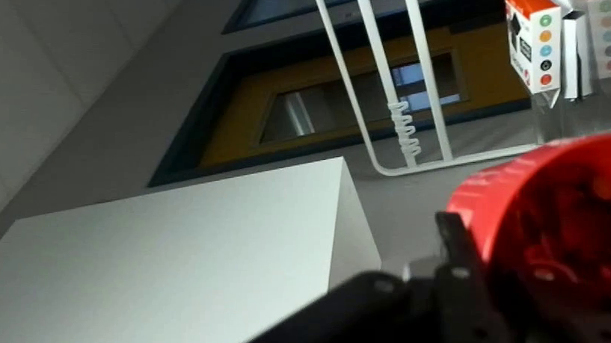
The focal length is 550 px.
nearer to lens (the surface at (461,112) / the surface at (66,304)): the surface at (66,304)
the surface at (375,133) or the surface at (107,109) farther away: the surface at (107,109)
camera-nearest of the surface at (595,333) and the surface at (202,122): the surface at (595,333)
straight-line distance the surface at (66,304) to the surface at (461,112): 5.5 feet
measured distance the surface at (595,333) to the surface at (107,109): 10.7 feet
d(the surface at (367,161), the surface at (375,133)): 0.6 feet
